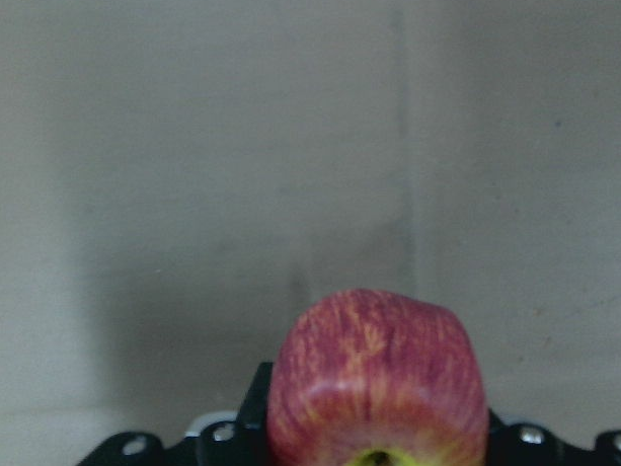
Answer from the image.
Input: Can you tell how far pixel (49, 440) is from the camera in cm?
Output: 17.9
Input: Of pixel (467, 313) and pixel (121, 439), which one is farther from the camera?
Output: pixel (467, 313)
Input: Range to pixel (423, 151) in cm?
Output: 17.2
Input: Between pixel (12, 211) and pixel (68, 298), what's the distance in cm?
Output: 3.8
